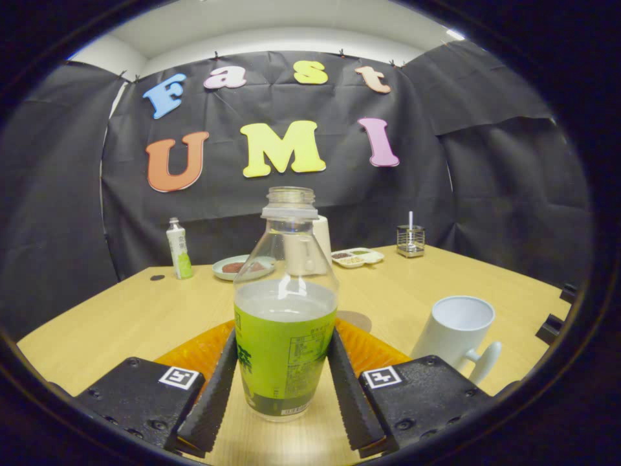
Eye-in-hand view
What is the Euclidean distance between the spot at (x=426, y=314) and the spot at (x=125, y=167)? In centimeters, please. 124.3
farther from camera: the spot at (x=310, y=169) or the snack tray at (x=357, y=257)? spot at (x=310, y=169)
What distance is the orange coaster at (x=190, y=355) from the camera at? In centimeters, please. 7.8
Tell me the distance from the viewpoint to the small white-green bottle at (x=178, y=249). In centimeters, please. 53.8
Work out how far the light wooden table at (x=132, y=317) is from the camera's viewpoint. In centimeters, please. 26.4
The spot at (x=125, y=167) or the spot at (x=297, y=283): which one is nearer the camera? spot at (x=297, y=283)
Can you tell if the spot at (x=198, y=340) is closer to the camera than the spot at (x=223, y=263)? (yes/no) Yes.
